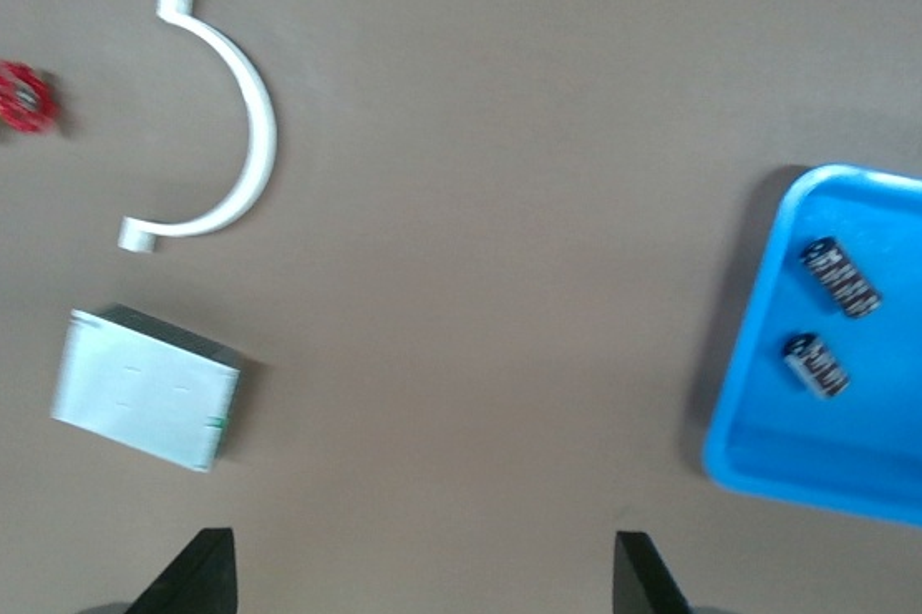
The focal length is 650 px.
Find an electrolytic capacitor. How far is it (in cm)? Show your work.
Pixel: (829, 264)
Endpoints: (811, 242), (870, 312)
Size in the image = sqrt((870 - 811)**2 + (312 - 242)**2) = 92 px
Actual size ~ 6.8 cm
Depth = focal length * actual size / size in the image = 650 * 6.8 / 92 = 48.0 cm
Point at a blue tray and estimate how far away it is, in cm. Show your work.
Pixel: (859, 448)
Endpoints: (843, 509), (906, 179)
Size in the image = sqrt((906 - 843)**2 + (509 - 179)**2) = 336 px
Actual size ~ 26.1 cm
Depth = focal length * actual size / size in the image = 650 * 26.1 / 336 = 50.5 cm
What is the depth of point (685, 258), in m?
0.505
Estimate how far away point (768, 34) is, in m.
0.461
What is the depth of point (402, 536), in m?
0.576
